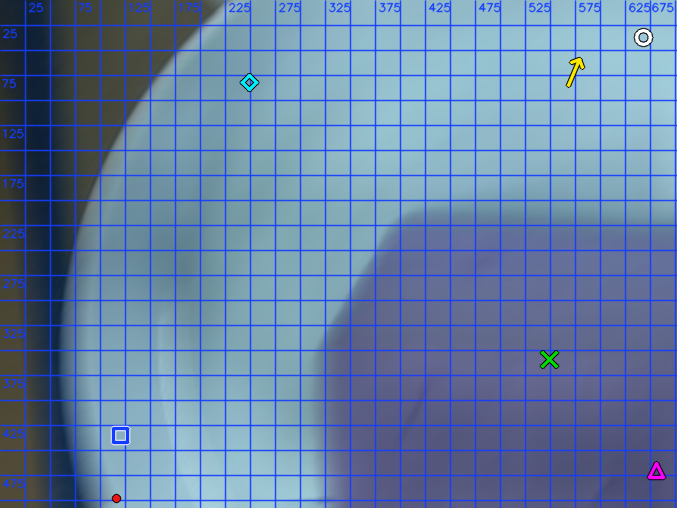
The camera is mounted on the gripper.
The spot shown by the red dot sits 0.207 m from the camera.
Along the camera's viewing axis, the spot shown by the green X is 0.130 m out.
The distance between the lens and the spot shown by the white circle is 0.169 m.
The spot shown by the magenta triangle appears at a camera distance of 0.130 m.
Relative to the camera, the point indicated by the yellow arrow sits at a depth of 0.173 m.
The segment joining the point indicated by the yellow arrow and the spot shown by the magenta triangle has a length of 0.077 m.
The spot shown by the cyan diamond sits 0.185 m from the camera.
